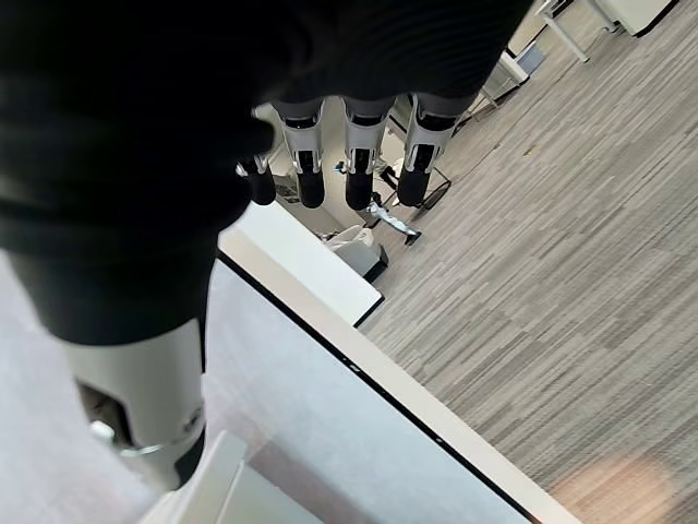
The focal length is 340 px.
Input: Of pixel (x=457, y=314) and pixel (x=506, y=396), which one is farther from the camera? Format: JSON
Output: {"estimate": "pixel (x=457, y=314)"}
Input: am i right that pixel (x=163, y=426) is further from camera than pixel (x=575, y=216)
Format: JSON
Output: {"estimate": false}
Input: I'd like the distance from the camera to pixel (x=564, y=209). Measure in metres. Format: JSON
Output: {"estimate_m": 1.71}
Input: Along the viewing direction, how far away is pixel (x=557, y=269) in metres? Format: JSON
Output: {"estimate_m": 1.42}
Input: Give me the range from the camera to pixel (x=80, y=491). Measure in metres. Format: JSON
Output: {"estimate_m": 0.44}
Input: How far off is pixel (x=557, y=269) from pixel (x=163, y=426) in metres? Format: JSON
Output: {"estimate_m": 1.66}
